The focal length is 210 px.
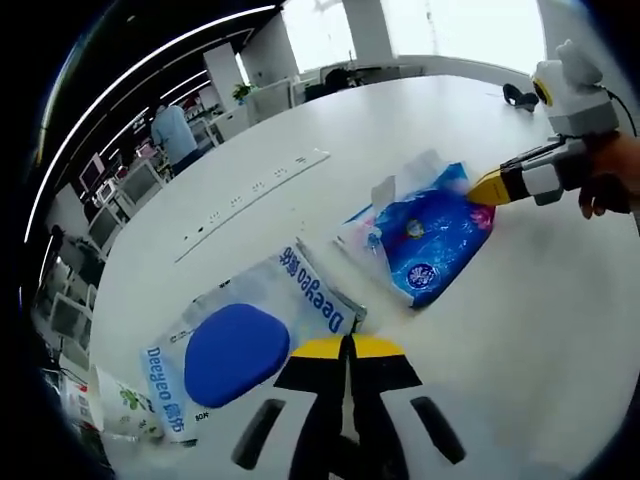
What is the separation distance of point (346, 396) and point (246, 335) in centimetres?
8.4

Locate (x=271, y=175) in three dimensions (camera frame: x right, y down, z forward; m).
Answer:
(-0.114, -0.117, 0.323)

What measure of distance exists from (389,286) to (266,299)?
0.097 meters

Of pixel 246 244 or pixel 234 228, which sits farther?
pixel 234 228

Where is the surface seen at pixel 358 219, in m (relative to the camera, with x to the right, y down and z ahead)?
(0.018, -0.027, 0.206)

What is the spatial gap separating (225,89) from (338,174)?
5462 mm

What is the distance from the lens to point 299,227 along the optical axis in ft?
0.726

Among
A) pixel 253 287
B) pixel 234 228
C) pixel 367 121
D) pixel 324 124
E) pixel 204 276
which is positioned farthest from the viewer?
pixel 324 124

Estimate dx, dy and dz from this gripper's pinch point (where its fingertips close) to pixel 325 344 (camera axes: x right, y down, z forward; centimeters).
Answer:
(-0.5, -0.1, -2.5)

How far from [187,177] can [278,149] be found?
1.201 feet

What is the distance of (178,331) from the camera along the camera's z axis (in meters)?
0.147

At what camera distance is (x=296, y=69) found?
299.4cm

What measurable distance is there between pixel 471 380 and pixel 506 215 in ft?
0.545

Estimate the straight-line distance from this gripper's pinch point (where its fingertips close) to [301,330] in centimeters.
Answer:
3.0

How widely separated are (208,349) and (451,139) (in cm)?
42.7

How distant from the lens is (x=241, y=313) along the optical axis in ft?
0.496

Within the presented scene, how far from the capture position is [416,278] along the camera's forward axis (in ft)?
0.463

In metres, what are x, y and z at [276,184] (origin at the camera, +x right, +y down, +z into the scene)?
(-0.095, -0.093, 0.297)

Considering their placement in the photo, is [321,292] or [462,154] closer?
[321,292]

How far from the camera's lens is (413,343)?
12.4 cm

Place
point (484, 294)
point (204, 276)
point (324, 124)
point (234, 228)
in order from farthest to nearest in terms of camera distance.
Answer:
point (324, 124) > point (234, 228) > point (204, 276) > point (484, 294)

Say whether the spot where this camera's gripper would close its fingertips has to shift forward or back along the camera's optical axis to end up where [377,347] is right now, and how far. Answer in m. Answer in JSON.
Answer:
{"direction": "back", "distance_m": 0.030}

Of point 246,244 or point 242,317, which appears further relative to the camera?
point 246,244

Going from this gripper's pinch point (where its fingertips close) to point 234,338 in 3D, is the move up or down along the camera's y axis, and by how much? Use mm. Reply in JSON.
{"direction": "down", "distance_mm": 20}

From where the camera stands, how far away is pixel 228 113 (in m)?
2.055

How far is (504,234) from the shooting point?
0.516 feet

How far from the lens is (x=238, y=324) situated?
0.475 ft
